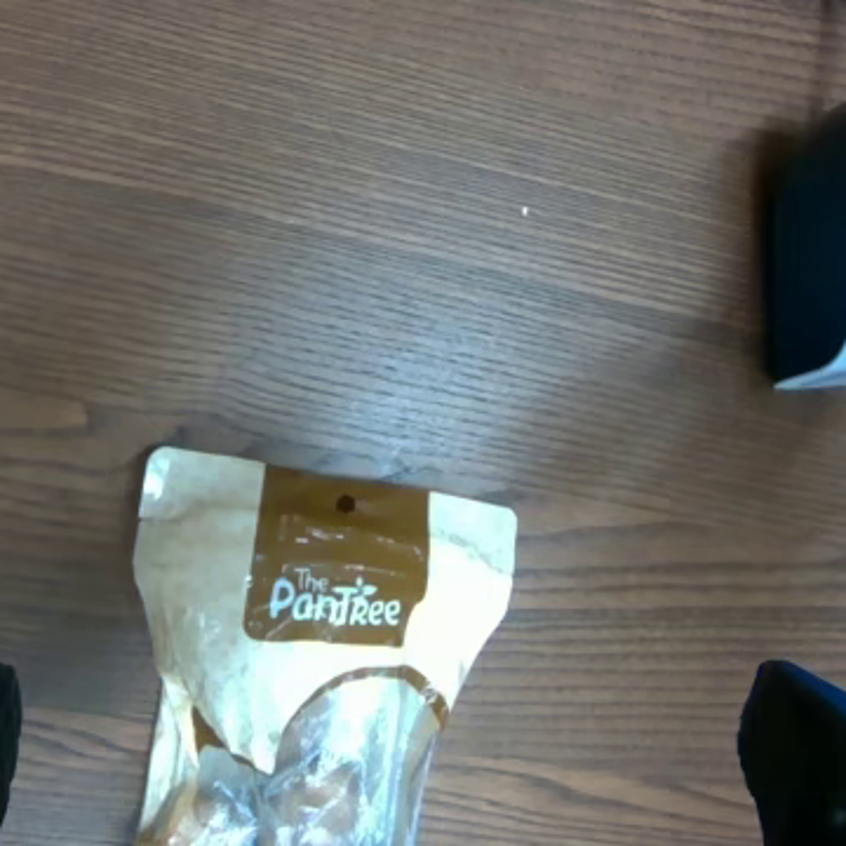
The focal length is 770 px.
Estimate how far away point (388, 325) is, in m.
0.323
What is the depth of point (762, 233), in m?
0.353
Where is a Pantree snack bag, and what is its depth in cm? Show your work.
Location: (325, 583)
Opposite edges: (154, 646), (460, 682)
Apparent span = √((460 − 154)² + (682 − 646)²) = 308 px
Actual span ≈ 12.4 cm
Distance from the camera = focal length × actual span ÷ apparent span = 770 × 12.4 ÷ 308 = 31.0 cm
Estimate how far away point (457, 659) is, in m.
0.317
